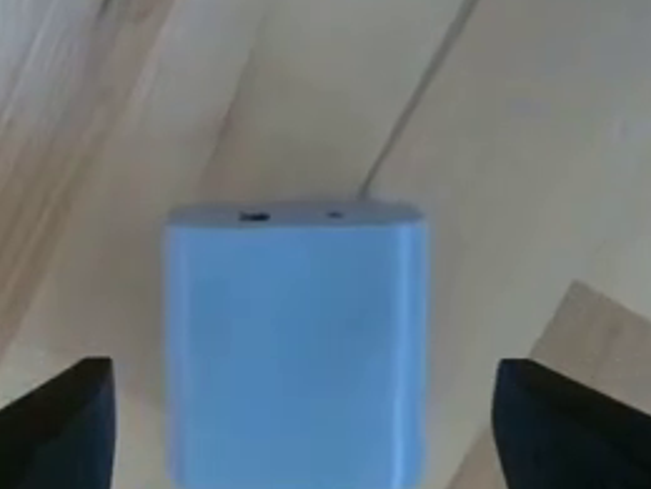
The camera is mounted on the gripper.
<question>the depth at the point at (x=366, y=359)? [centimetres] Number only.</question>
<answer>13.0</answer>
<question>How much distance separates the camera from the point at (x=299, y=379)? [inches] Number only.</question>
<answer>5.1</answer>
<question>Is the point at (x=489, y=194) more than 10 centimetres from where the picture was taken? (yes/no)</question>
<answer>yes</answer>
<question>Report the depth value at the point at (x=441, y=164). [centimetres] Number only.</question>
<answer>15.1</answer>
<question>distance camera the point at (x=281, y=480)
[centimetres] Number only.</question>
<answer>13.2</answer>
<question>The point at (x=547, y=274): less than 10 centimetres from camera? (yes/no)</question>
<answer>no</answer>
